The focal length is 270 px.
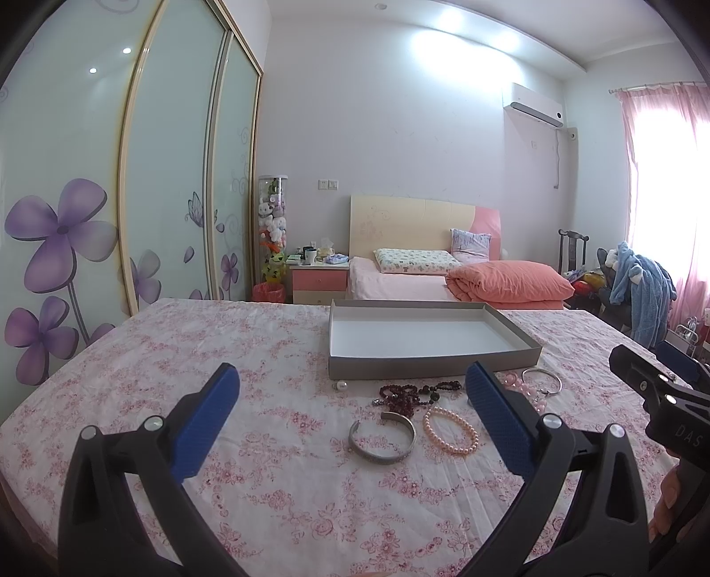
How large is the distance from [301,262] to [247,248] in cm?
52.9

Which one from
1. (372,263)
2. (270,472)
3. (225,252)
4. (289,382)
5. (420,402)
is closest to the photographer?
(270,472)

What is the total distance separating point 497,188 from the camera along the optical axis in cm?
233.5

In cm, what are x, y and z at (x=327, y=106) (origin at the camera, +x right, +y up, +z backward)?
(-23.9, 162.4, -202.6)

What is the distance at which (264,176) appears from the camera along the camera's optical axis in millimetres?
1992

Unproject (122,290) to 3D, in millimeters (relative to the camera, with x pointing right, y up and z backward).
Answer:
(-809, -2, -695)

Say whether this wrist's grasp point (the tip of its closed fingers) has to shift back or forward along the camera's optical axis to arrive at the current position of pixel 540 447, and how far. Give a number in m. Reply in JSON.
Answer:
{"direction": "back", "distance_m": 0.076}

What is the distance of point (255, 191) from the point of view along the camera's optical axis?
217.8 centimetres

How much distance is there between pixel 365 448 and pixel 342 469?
34 millimetres

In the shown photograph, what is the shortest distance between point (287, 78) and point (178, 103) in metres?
1.475

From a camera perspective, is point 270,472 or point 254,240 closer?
point 270,472

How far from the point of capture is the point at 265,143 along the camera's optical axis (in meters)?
2.083

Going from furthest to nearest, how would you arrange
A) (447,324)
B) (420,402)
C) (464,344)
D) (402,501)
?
(447,324), (464,344), (420,402), (402,501)

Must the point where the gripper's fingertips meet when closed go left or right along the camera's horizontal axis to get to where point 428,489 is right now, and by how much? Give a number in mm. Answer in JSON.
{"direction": "right", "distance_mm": 62}

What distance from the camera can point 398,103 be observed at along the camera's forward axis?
6.718 ft

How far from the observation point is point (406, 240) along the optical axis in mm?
2347

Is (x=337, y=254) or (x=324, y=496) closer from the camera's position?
(x=324, y=496)

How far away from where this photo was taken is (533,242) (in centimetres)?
252.1

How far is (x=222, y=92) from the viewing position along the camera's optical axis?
1.264 metres

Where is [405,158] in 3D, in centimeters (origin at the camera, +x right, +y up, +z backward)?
(46.2, 117.5, -221.5)

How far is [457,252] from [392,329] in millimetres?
2052

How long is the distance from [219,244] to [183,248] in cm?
43.9

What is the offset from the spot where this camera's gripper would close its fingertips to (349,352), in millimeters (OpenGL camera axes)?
(-7, -57, -264)

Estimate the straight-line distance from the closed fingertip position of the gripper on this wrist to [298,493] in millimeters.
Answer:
141

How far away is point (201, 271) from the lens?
4.680ft

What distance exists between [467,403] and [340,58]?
2.797m
